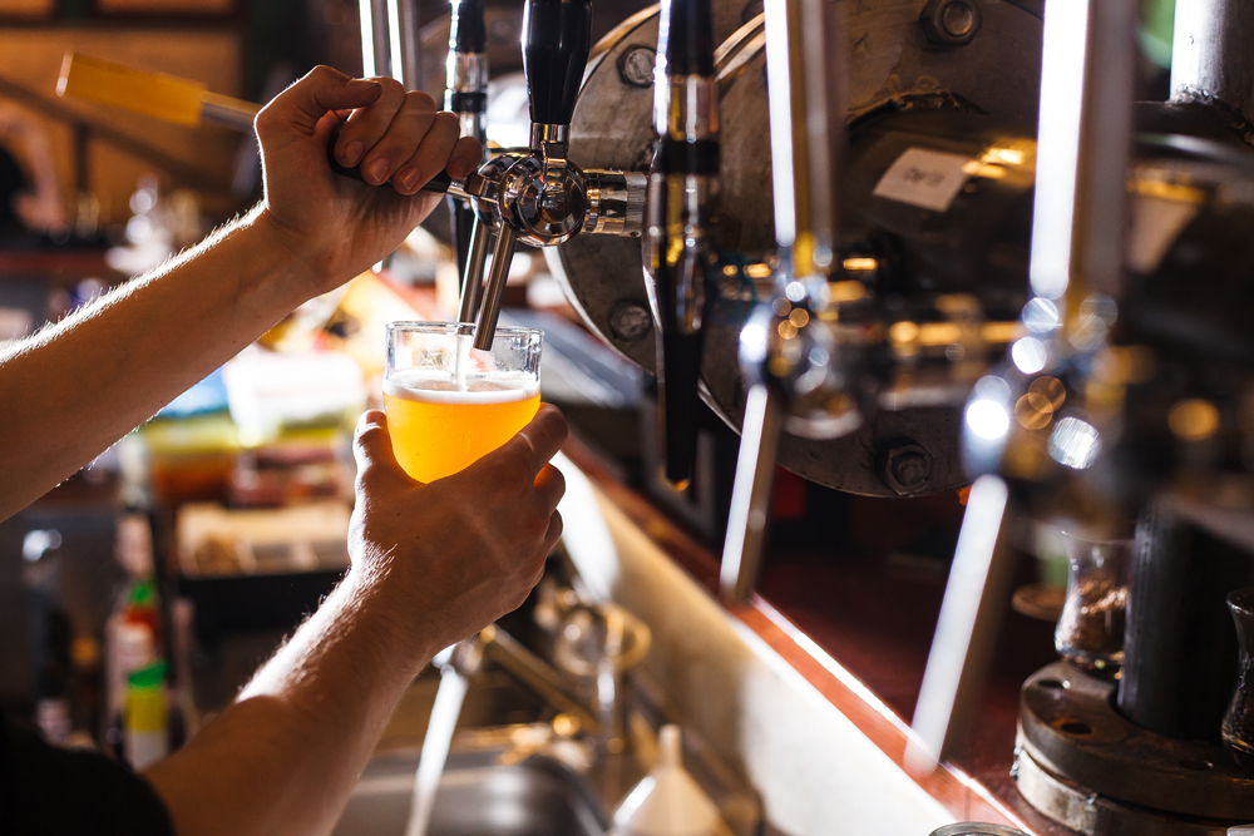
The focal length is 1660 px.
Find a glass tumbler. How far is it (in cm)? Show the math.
Pixel: (1095, 603)
Edges: (1090, 669), (1100, 540)
Size in pixels = sqrt((1100 - 1090)**2 + (669 - 540)**2) = 129 px
Physical size ~ 11.0 cm
Distance = focal length * physical size / size in pixels = 1660 * 11.0 / 129 = 141.6 cm
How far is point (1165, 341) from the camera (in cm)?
82.8
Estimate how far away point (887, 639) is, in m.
1.924
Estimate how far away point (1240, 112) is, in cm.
120.7
